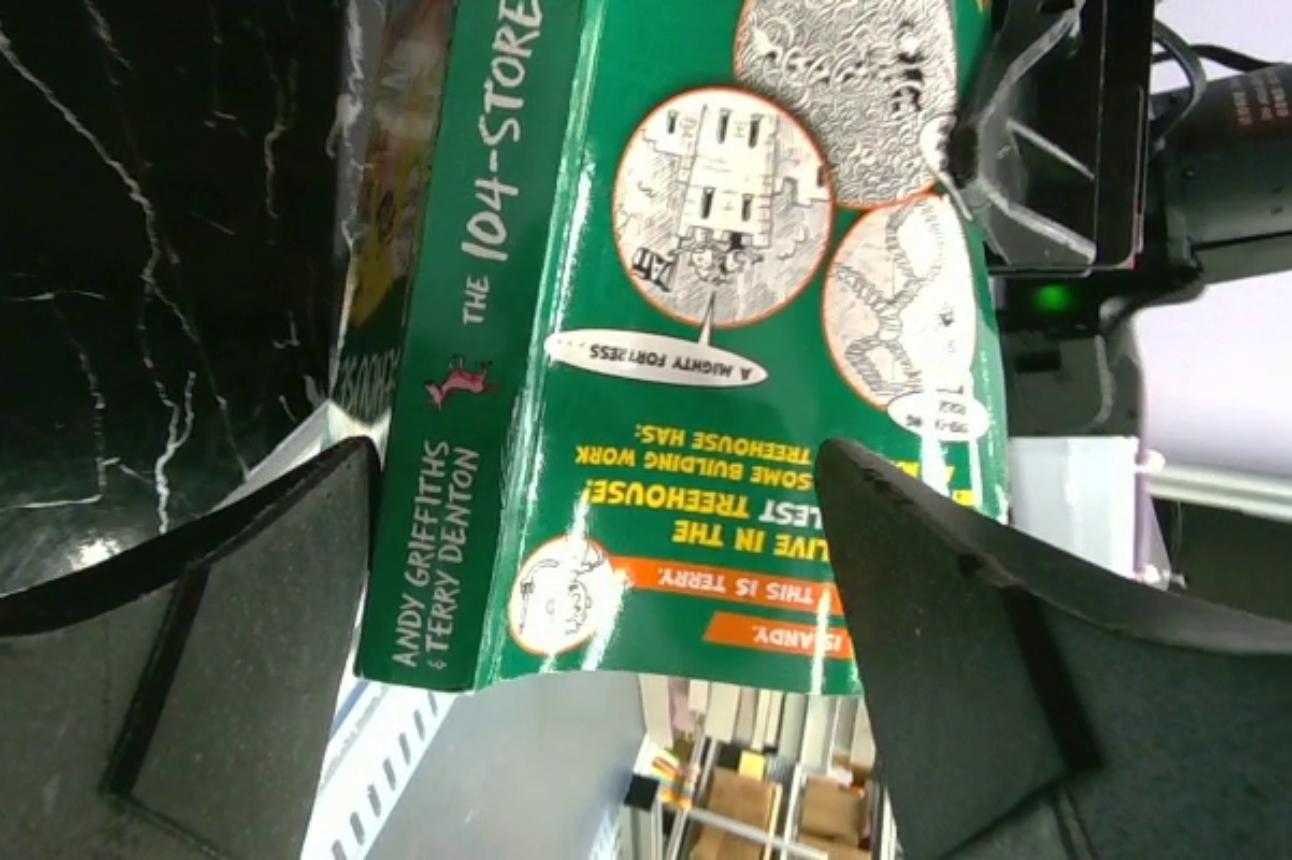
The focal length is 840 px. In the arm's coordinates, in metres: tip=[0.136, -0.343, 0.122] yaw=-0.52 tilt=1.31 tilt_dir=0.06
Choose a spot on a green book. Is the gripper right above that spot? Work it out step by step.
Green book: at (667, 256)
Going straight down, the gripper lands at: (106, 385)
Error right in the image: about 0.019 m
Error up in the image: about 0.034 m
Image right, in the arm's axes = (cos(yaw), sin(yaw)) = (cos(-0.52), sin(-0.52)) = (0.868, -0.497)
Image up, in the arm's axes = (-sin(yaw), cos(yaw)) = (0.497, 0.868)
Move = error right * image right + error up * image up = 0.019 * (0.868, -0.497) + 0.034 * (0.497, 0.868) = (0.033, 0.020) m
Goal = tip + move = (0.136, -0.343) + (0.033, 0.020) = (0.169, -0.323) m
Length of the move = sqrt(0.033^2 + 0.020^2) = 0.039 m
Lined up (within 0.02 m)? 0.039 >= 0.02, so no
